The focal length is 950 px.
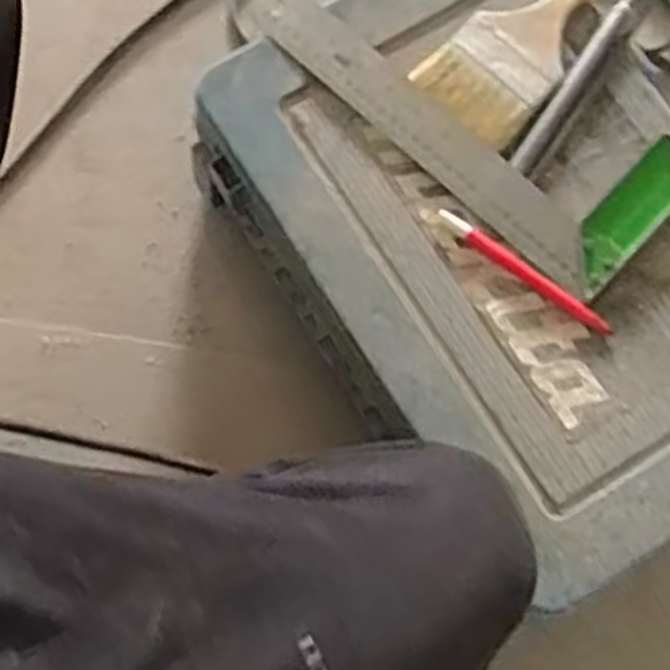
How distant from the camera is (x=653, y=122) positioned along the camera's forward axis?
2.183ft

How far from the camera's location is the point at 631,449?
59.8cm

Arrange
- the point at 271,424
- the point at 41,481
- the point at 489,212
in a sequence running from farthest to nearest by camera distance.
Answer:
the point at 271,424 > the point at 489,212 > the point at 41,481

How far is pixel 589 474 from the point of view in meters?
0.594

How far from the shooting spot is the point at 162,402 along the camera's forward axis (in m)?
0.714

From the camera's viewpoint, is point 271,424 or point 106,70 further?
point 106,70

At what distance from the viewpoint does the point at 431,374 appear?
60.3cm

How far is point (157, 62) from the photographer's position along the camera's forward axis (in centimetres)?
78.1

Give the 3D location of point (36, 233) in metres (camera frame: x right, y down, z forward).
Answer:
(-0.234, -0.079, 0.740)

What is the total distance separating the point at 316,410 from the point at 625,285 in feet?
0.757

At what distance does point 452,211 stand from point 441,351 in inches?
3.81

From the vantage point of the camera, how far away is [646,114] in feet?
2.185

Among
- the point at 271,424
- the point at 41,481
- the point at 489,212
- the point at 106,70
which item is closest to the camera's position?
the point at 41,481

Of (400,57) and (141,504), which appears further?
(400,57)

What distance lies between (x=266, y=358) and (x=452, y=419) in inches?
6.84

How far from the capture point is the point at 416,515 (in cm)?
48.2

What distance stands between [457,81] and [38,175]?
33.6cm

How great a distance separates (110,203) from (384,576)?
1.365 ft

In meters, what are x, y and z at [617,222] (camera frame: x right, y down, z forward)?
(0.182, -0.073, 0.624)

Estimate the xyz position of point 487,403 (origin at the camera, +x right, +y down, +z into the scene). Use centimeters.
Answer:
(9.6, 4.3, 60.3)

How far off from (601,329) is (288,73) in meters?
0.271

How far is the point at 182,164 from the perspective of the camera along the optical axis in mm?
754

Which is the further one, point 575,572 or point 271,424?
point 271,424
